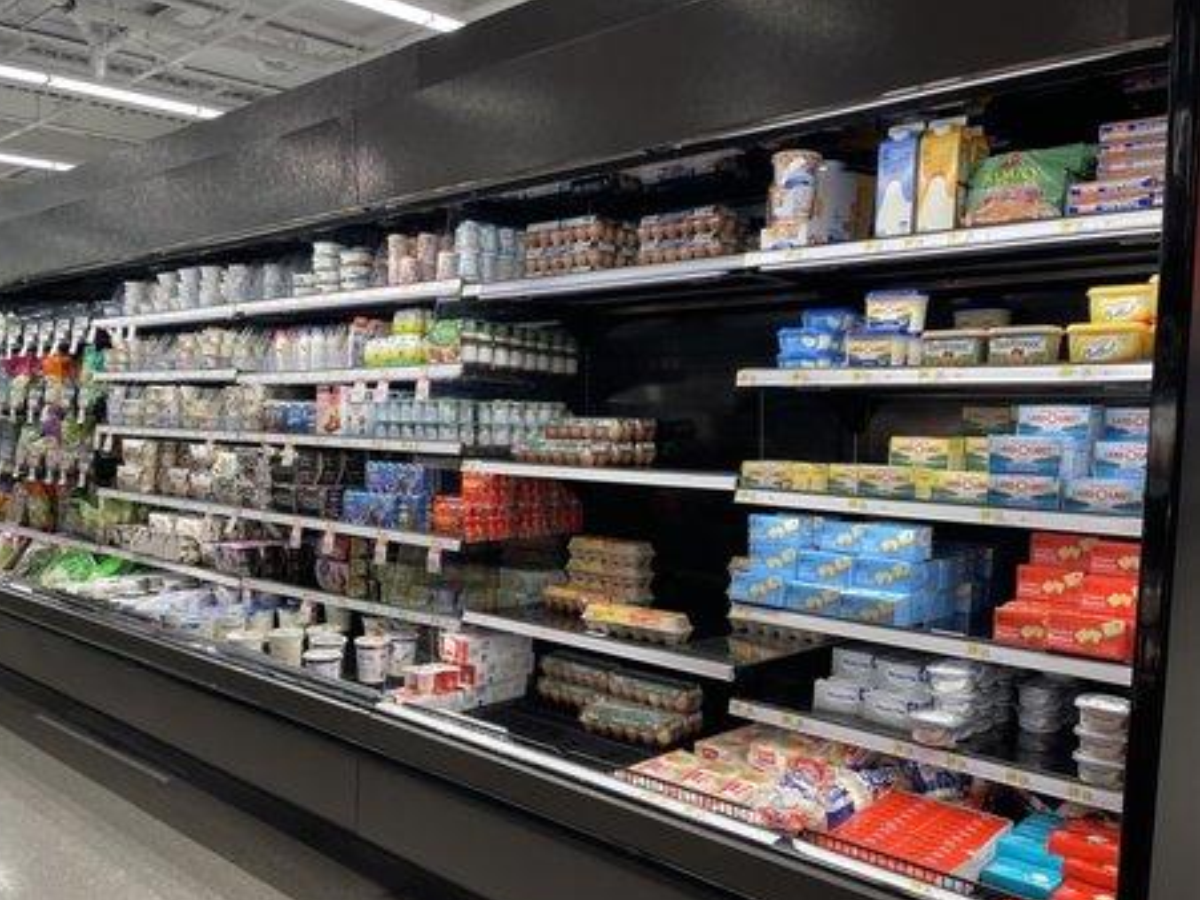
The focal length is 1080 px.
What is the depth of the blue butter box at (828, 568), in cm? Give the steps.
Opposite edges: (797, 563), (852, 573)
Real size ≈ 13.0 cm
Apparent size = √((852 - 797)² + (573 - 563)²) = 56 px
Depth = focal length × real size / apparent size = 1080 × 13.0 / 56 = 250.7 cm
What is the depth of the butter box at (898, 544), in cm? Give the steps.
Opposite edges: (855, 539), (932, 544)
Real size ≈ 17.4 cm
Apparent size = √((932 - 855)² + (544 - 539)²) = 77 px
Depth = focal length × real size / apparent size = 1080 × 17.4 / 77 = 244.1 cm
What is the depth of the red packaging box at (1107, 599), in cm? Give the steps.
Opposite edges: (1078, 591), (1138, 600)
Real size ≈ 11.7 cm
Apparent size = √((1138 - 1078)² + (600 - 591)²) = 61 px
Depth = focal length × real size / apparent size = 1080 × 11.7 / 61 = 207.1 cm
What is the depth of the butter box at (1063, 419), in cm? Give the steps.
Opposite edges: (1015, 420), (1101, 422)
Real size ≈ 17.2 cm
Apparent size = √((1101 - 1015)² + (422 - 420)²) = 86 px
Depth = focal length × real size / apparent size = 1080 × 17.2 / 86 = 216.0 cm
